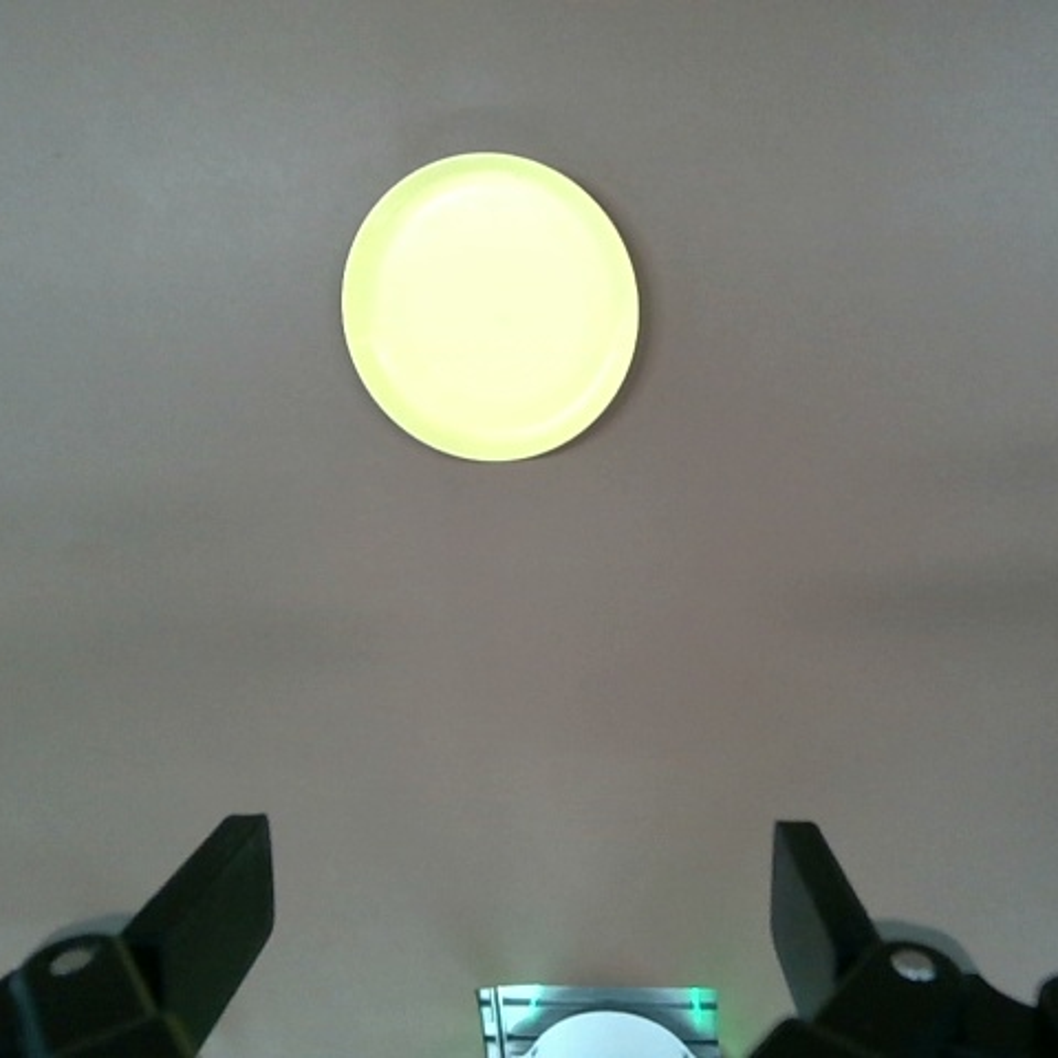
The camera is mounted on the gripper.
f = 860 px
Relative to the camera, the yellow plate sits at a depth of 54 cm.
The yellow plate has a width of 19 cm.
